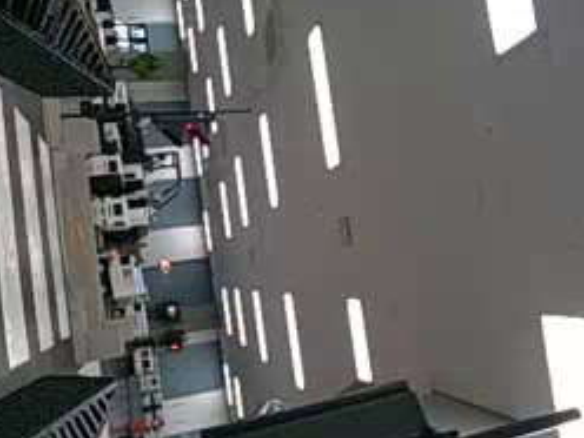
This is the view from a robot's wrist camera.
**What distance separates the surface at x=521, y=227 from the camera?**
~2.29 m

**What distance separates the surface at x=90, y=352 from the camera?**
~6.16 m

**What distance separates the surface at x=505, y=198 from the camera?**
~2.38 m

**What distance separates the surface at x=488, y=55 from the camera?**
~2.39 m

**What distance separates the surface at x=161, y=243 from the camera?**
~14.15 m

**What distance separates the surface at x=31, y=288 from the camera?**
~4.50 m

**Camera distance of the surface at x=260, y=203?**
~7.69 m

